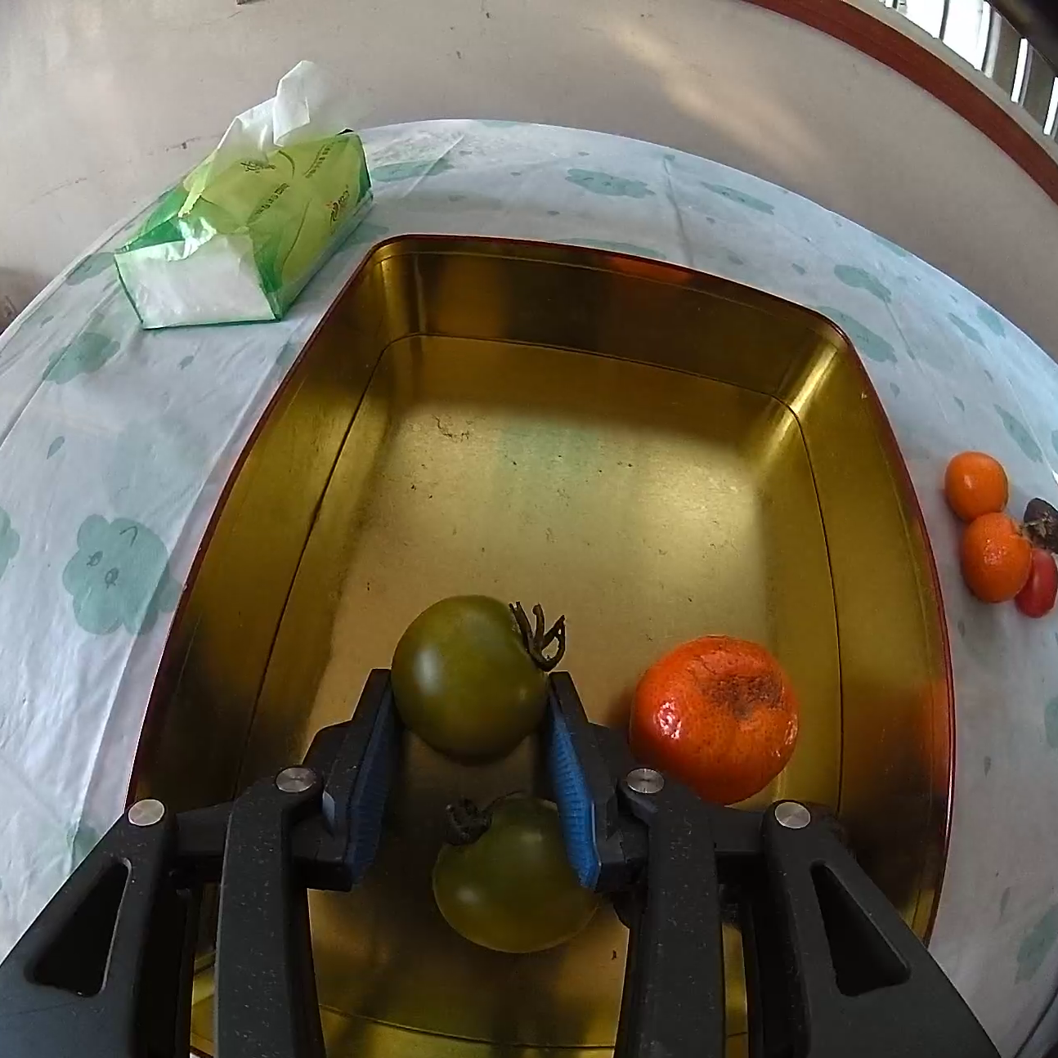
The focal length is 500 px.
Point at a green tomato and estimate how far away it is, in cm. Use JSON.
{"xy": [466, 675], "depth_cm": 10.1}
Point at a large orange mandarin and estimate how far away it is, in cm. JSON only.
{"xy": [716, 719], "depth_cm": 9.4}
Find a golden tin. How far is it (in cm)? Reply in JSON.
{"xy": [270, 523], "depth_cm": 12.3}
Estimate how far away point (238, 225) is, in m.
0.17
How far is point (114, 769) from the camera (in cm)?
11.8
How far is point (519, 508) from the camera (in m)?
0.16
